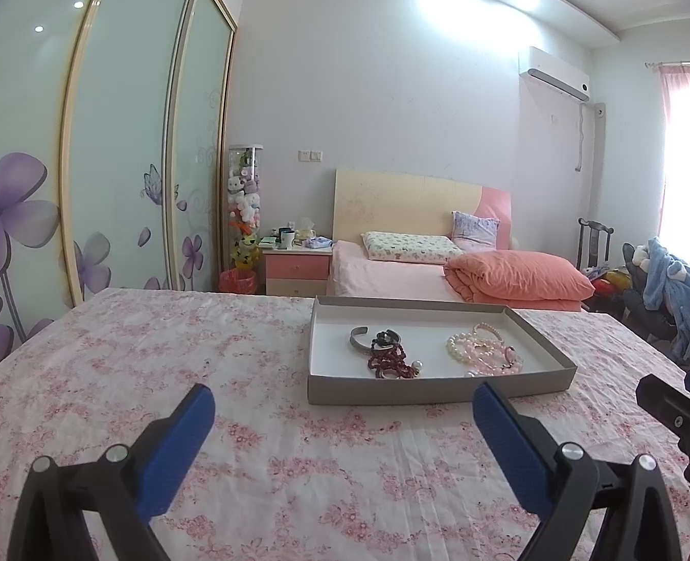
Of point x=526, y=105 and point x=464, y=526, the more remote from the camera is point x=526, y=105.
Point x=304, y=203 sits two hundred thirty-one centimetres from the camera.
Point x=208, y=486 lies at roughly eighteen centimetres from the camera.
